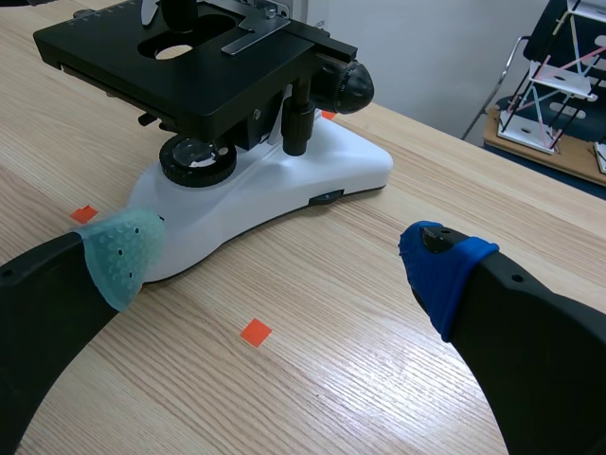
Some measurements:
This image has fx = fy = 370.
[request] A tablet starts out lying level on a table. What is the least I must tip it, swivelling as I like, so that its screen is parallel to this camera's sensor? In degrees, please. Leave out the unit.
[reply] 39
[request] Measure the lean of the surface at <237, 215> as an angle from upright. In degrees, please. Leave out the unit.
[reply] 3
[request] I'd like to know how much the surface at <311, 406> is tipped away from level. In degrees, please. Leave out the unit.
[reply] 0
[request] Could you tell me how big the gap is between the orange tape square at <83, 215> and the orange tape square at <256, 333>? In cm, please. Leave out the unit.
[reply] 19.6
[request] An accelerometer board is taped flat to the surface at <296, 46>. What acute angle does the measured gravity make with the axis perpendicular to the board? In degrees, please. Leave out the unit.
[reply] 5
